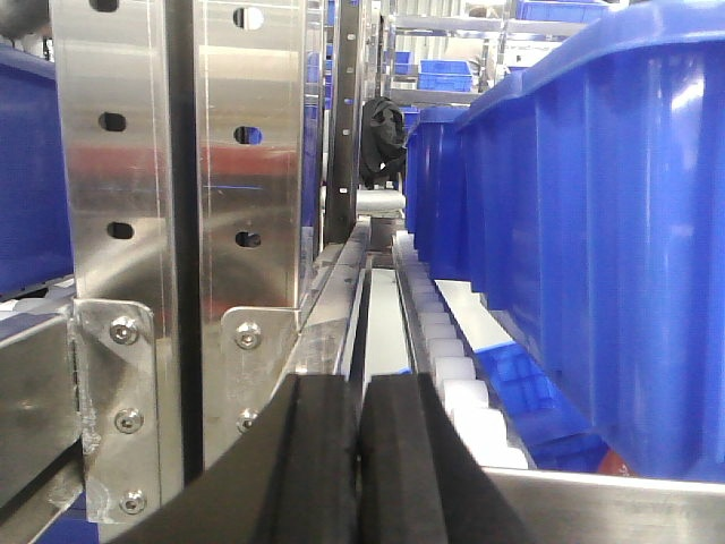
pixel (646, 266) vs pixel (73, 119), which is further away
Pixel (73, 119)

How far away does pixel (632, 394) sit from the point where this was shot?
22 cm

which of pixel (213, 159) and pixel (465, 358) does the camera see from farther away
Pixel (465, 358)

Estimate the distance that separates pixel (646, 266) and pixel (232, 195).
17 cm

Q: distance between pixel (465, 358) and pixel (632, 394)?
11 cm

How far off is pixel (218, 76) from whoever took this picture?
23 cm

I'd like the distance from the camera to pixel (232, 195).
25 cm

